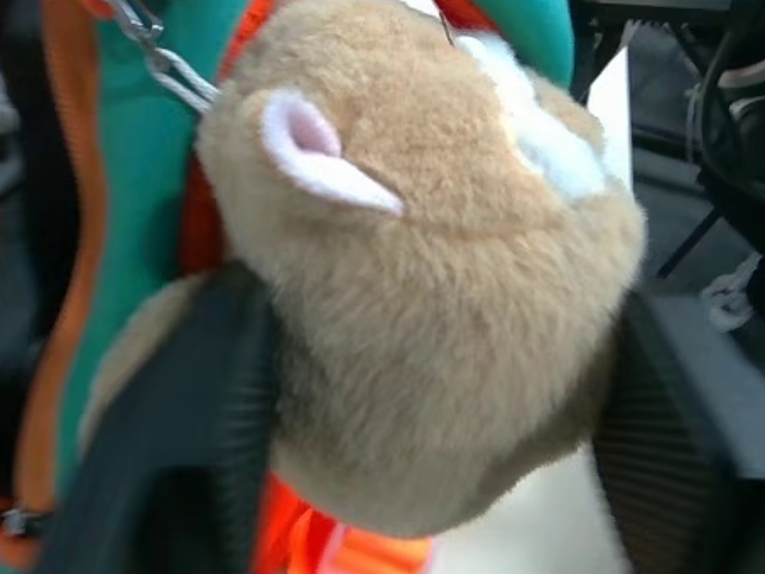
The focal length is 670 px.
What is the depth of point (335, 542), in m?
0.24
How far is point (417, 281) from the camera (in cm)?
7.3
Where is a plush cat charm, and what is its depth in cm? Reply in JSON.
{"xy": [424, 206], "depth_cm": 7.5}
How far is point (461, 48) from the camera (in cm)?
9.3
